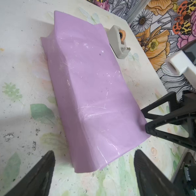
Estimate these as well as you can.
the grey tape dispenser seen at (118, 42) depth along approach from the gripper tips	40 cm
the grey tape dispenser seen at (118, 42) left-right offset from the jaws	Right by 9 cm
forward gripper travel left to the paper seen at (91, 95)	10 cm
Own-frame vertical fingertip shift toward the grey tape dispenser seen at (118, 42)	Up
